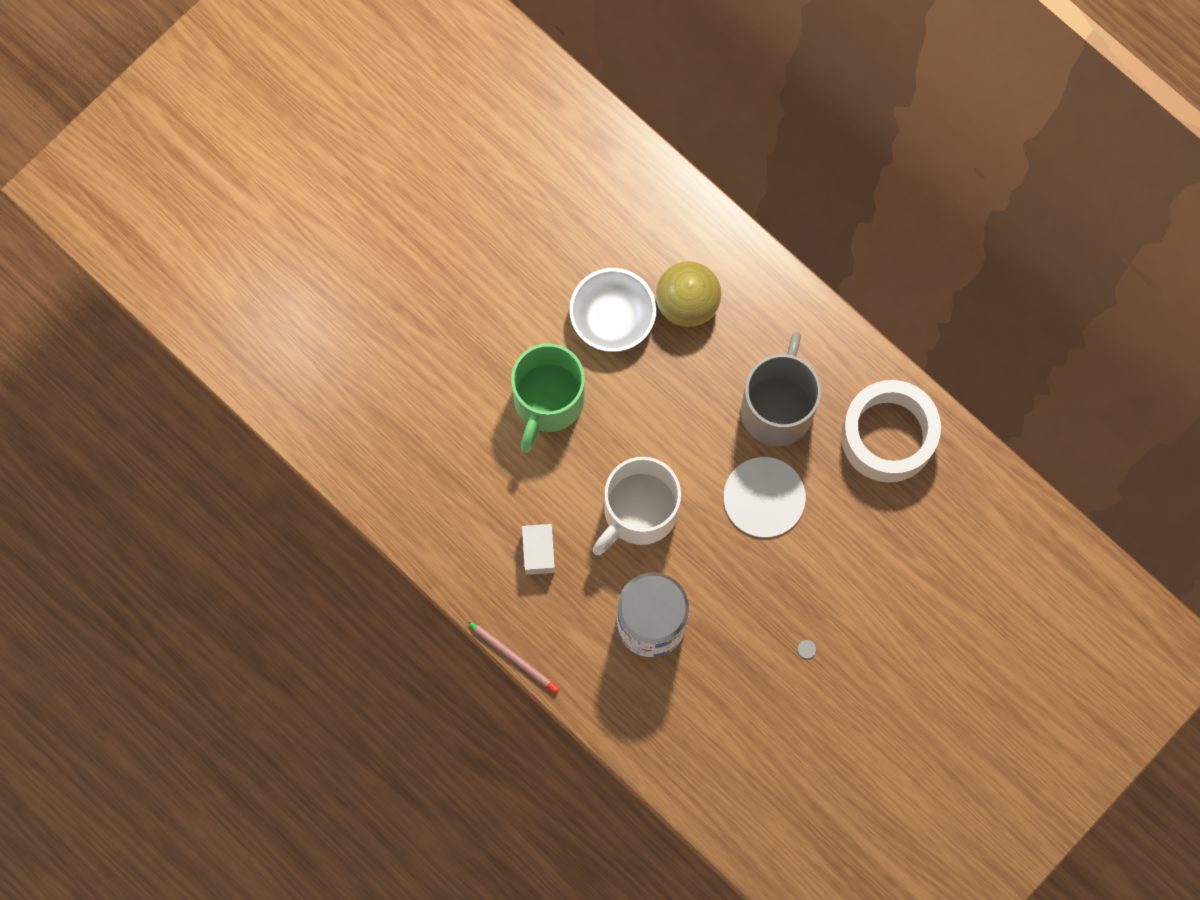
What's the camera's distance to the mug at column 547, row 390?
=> It's 2.83 m away.
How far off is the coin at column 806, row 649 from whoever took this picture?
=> The coin at column 806, row 649 sits about 2.77 m away.
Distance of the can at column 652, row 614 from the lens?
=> Approximately 2.67 m.
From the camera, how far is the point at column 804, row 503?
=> It's 2.80 m away.
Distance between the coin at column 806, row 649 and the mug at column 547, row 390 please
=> 0.40 m or so.
